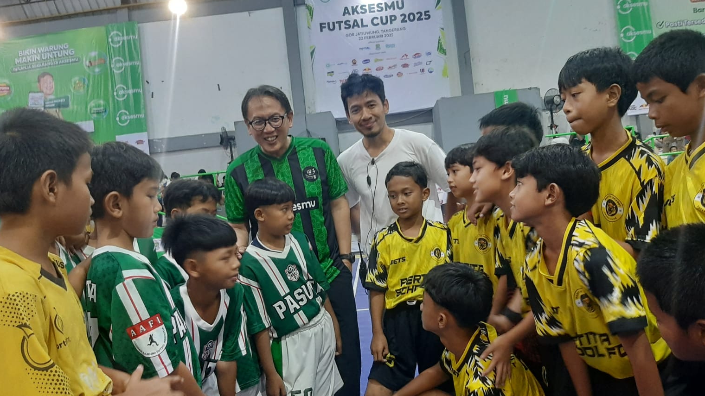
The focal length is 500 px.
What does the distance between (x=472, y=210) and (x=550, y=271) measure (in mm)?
566

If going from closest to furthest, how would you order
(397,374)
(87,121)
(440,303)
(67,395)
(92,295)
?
(67,395) → (92,295) → (440,303) → (397,374) → (87,121)

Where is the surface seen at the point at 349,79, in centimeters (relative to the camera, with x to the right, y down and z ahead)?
(-1, -63, 269)

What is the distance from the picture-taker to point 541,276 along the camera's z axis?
5.05 ft

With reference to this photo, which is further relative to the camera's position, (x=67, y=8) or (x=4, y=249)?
(x=67, y=8)

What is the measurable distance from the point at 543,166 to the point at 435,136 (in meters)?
8.15

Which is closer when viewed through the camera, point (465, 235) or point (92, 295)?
point (92, 295)

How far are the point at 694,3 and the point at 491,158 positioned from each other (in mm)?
9823

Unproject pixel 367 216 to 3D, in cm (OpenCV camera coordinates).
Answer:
(8, 11, 279)

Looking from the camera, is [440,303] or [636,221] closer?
[636,221]

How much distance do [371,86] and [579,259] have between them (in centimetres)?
153

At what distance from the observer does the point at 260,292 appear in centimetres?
226

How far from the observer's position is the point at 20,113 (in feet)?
3.76

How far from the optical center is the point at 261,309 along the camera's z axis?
2.25 metres

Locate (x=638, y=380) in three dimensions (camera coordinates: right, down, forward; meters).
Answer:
(0.76, 0.48, 1.34)

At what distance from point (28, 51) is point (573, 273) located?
37.5 feet

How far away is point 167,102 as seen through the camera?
10.0 metres

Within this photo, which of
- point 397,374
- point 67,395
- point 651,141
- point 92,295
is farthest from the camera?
point 651,141

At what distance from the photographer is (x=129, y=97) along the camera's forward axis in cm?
973

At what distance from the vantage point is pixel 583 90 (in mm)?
1750

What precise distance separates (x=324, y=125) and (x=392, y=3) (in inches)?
107

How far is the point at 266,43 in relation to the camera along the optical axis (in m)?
9.96

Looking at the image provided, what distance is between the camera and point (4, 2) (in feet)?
35.7
